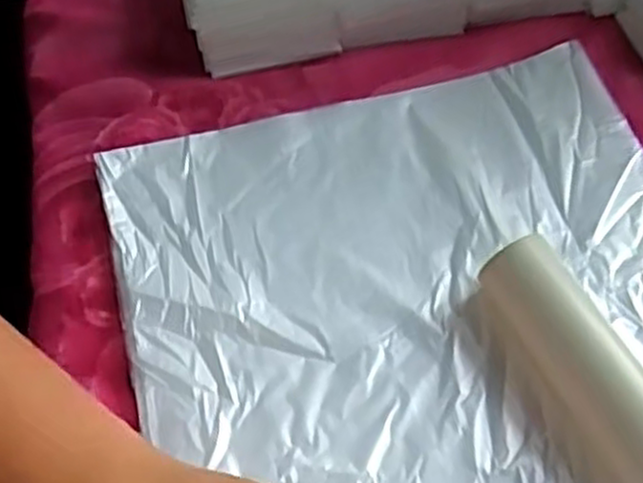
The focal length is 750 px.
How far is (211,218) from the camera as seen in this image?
16.60 inches

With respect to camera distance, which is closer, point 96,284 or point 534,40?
point 96,284

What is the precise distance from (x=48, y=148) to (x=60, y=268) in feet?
0.286

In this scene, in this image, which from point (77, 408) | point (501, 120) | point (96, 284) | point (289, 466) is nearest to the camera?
point (77, 408)

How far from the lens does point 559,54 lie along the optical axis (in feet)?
1.552

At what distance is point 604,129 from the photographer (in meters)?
0.446

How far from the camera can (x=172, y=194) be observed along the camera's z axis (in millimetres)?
430

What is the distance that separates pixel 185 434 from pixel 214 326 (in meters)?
0.056

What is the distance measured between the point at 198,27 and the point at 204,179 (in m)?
0.097

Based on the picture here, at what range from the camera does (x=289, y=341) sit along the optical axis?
0.382 m

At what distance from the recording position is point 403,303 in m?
0.392

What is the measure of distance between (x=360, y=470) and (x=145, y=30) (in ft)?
1.041

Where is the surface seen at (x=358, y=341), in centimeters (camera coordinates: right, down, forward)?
(1.9, 5.1, 38.1)

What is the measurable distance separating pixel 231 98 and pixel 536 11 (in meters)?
0.212

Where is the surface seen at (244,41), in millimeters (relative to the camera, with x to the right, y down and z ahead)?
(-49, -126, 469)

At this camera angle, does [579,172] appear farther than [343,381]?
Yes

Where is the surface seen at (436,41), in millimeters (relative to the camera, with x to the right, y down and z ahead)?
(76, -132, 487)

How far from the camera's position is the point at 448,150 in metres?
0.440

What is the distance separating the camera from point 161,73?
480mm

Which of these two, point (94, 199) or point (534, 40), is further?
point (534, 40)

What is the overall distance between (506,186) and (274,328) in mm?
158

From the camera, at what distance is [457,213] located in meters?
0.420

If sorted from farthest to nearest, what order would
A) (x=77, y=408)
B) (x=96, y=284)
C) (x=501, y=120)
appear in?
1. (x=501, y=120)
2. (x=96, y=284)
3. (x=77, y=408)
